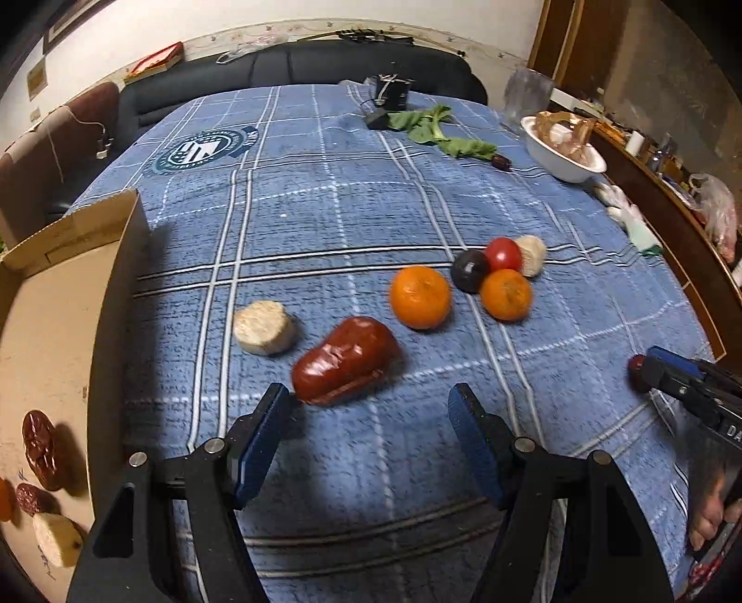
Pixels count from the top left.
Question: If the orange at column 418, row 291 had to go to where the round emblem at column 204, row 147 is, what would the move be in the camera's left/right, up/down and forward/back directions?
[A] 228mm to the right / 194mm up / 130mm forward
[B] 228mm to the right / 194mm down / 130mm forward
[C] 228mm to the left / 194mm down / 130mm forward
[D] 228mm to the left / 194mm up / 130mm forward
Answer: [D] 228mm to the left / 194mm up / 130mm forward

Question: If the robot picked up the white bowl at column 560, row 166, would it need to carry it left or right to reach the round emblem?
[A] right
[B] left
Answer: [B] left

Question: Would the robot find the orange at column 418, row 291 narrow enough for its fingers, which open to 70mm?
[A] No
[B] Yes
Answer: [B] Yes

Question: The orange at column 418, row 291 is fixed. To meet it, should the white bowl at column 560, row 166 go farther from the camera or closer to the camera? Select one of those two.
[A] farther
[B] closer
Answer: [B] closer

